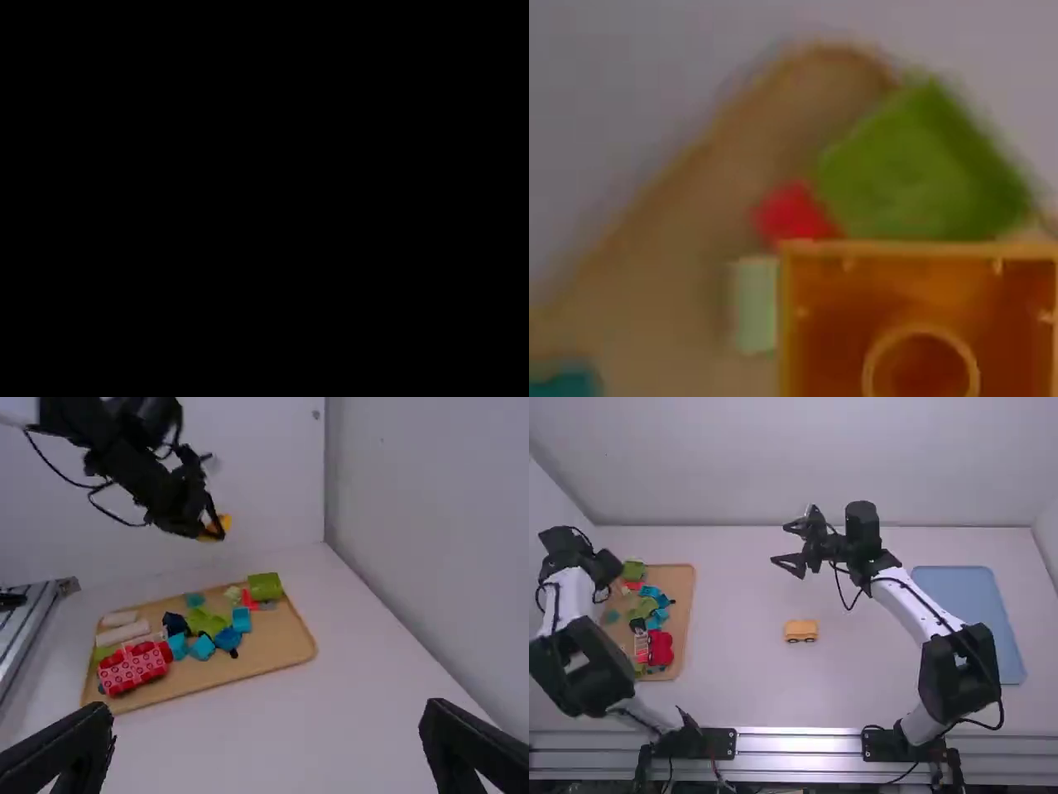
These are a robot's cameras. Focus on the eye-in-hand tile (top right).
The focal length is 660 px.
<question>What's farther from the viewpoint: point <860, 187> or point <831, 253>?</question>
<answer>point <860, 187></answer>
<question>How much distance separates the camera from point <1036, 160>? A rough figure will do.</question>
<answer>approx. 10 inches</answer>
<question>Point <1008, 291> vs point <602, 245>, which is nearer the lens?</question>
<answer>point <1008, 291></answer>
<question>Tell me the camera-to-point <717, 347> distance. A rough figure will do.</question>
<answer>approx. 10 inches</answer>
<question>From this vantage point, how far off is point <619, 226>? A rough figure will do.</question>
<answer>approx. 10 inches</answer>
